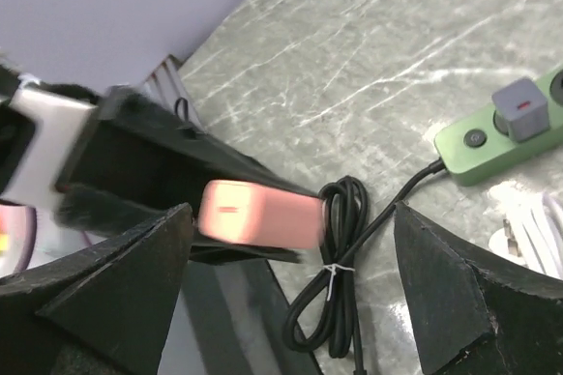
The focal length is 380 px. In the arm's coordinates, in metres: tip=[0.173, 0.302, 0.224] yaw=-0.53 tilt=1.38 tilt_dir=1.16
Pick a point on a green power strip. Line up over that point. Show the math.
Green power strip: pixel (476, 150)
Going straight down, the gripper lands at: (439, 290)
Gap right in the image: about 0.053 m
Gap up in the image: about 0.099 m
Image right, in the arm's axes = (cos(yaw), sin(yaw)) = (cos(-0.53), sin(-0.53)) = (0.863, -0.506)
Image up, in the arm's axes = (-sin(yaw), cos(yaw)) = (0.506, 0.863)
Move = gap right * image right + gap up * image up = 0.053 * (0.863, -0.506) + 0.099 * (0.506, 0.863) = (0.096, 0.059) m
New position = tip + move = (0.173, 0.302) + (0.096, 0.059) = (0.269, 0.361) m
Distance to move = sqrt(0.096^2 + 0.059^2) = 0.113 m
Already lined up (within 0.02 m)? 0.113 >= 0.02, so no
